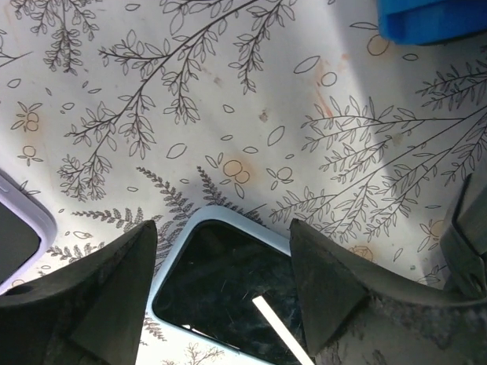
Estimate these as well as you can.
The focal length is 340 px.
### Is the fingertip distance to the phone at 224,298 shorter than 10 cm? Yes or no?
Yes

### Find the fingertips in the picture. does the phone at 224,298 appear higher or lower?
Lower

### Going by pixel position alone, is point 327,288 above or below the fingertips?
Below

